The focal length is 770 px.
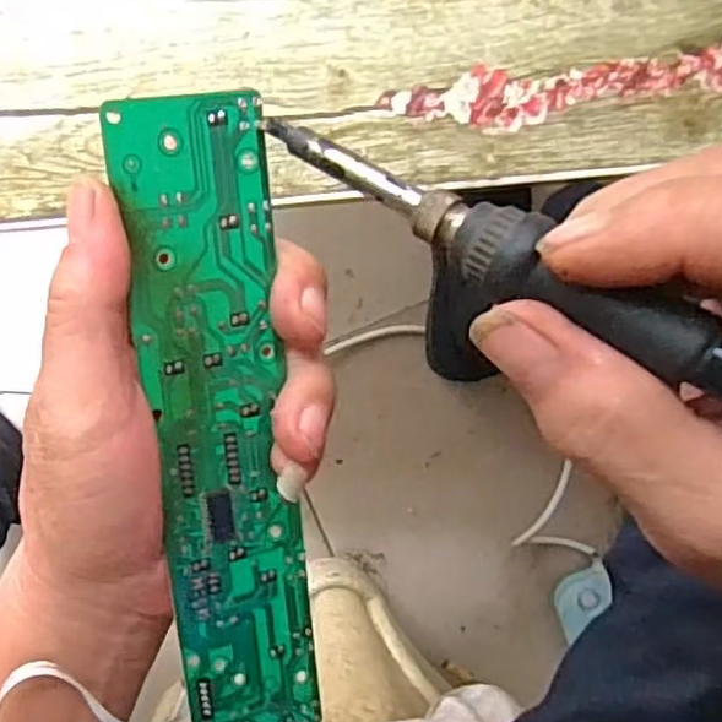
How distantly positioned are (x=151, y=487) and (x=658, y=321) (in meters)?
0.13

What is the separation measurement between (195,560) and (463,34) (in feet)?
0.68

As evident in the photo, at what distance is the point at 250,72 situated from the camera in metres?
0.28

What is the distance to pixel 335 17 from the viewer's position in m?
0.29

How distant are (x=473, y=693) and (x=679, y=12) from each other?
0.52 metres

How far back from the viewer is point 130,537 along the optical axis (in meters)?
0.21

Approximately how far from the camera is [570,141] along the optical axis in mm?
304

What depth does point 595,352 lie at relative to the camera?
17.8cm

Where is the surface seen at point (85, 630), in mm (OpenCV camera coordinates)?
(-88, 85, 223)

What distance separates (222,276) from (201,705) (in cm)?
13.7

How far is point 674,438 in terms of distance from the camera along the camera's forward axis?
0.18 metres

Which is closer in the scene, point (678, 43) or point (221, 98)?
point (221, 98)

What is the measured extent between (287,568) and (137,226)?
11.9cm

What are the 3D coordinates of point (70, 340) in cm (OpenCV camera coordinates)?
(-7.8, -0.5, 19.1)

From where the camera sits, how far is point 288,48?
0.29 metres

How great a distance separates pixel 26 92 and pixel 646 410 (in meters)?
0.23

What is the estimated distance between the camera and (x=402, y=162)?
0.30 meters

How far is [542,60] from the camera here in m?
0.30

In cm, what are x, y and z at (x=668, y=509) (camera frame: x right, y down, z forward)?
(6.3, 3.3, 18.0)
